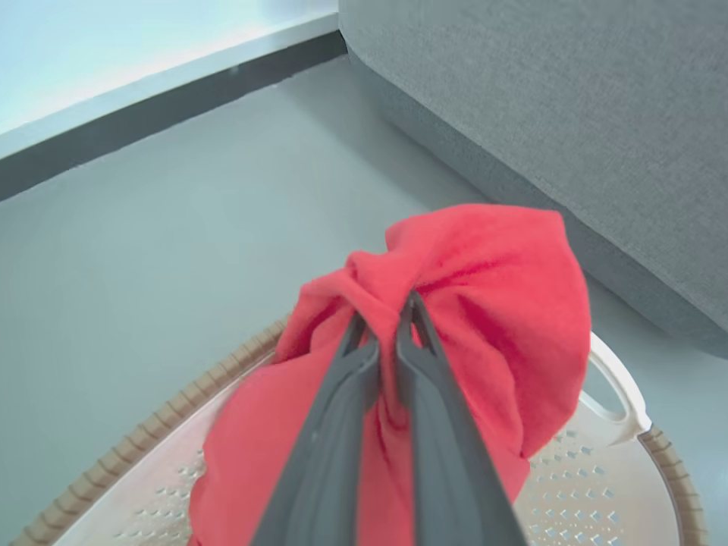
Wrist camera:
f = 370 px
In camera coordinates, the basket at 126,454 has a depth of 6.0 inches.
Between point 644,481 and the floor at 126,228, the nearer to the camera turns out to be point 644,481.
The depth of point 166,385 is 11.6 inches.
